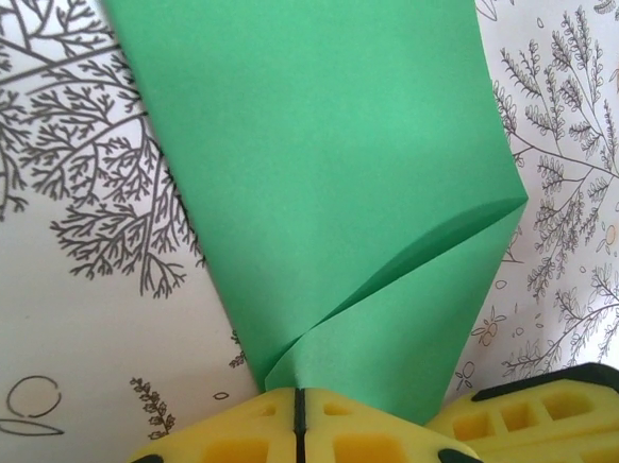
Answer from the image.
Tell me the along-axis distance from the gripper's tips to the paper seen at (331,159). 2.4 cm.
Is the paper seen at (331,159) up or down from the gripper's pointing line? Up.
